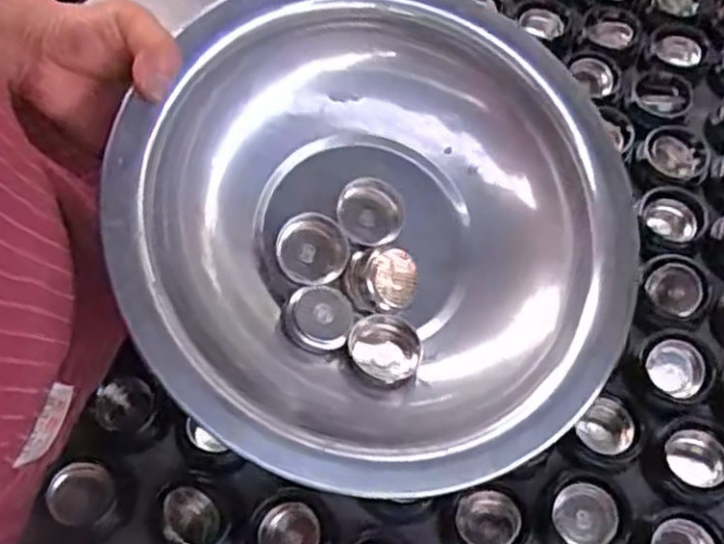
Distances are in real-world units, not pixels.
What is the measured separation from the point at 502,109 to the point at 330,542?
1.046ft

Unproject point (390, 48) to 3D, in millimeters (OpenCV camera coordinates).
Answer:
(19, -144, 479)

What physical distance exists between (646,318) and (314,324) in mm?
314

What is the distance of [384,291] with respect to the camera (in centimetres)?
46.8

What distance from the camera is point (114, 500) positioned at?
0.551 metres

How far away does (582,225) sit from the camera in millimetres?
447

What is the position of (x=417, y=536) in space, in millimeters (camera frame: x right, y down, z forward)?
(40, 188, 531)

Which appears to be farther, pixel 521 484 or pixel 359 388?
pixel 521 484

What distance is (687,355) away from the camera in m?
0.593

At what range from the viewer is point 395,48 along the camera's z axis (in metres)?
0.480

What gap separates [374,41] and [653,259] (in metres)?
0.326

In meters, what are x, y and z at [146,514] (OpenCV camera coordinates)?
(-0.156, 0.176, 0.549)

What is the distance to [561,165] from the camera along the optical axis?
1.508 feet

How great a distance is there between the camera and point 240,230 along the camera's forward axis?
0.458m

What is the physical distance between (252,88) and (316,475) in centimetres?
24.1

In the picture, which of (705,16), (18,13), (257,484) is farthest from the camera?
(705,16)

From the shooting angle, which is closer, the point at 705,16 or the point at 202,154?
the point at 202,154

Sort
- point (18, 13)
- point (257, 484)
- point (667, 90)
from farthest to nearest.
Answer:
point (667, 90) → point (257, 484) → point (18, 13)

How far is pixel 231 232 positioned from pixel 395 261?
0.104m

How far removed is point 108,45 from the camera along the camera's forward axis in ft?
1.341

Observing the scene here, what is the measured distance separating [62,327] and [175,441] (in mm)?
220

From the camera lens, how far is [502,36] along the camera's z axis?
48.6 centimetres
